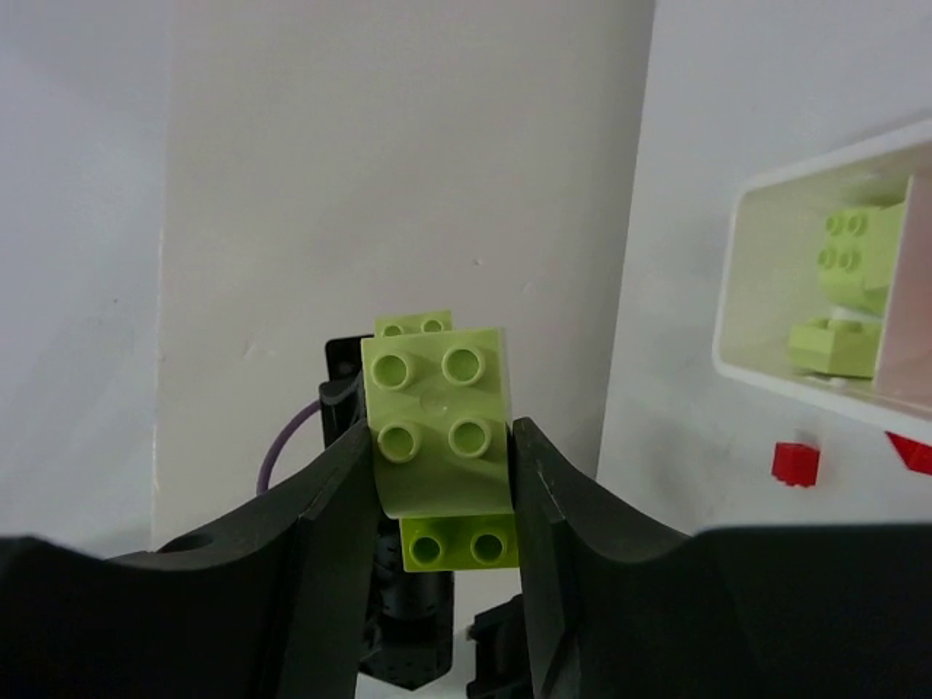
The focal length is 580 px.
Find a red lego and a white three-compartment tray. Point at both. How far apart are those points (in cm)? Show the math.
Red lego: pixel (794, 459), depth ≈ 30.3 cm
White three-compartment tray: pixel (772, 291), depth ≈ 29.0 cm
Offset across the image ≈ 8.9 cm
Depth offset = 30.3 - 29.0 = 1.3 cm
Distance = √(offset across the image² + depth offset²) = √(8.9² + 1.3²) = 9.0 cm
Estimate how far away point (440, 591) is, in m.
0.369
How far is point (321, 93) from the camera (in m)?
0.668
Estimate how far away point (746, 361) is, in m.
0.286
